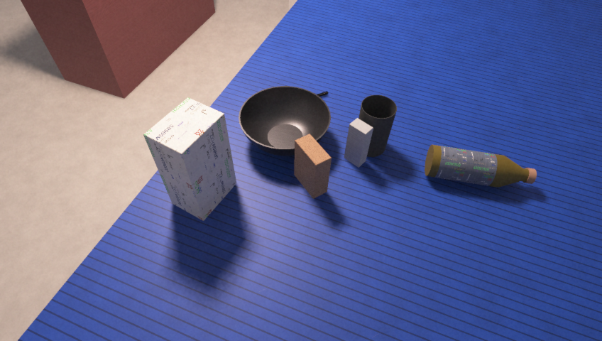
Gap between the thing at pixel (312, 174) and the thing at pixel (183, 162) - 12cm
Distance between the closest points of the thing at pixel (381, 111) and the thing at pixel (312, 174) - 12cm
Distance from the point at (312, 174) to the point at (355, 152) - 13cm
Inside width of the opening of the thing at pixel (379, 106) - 7cm
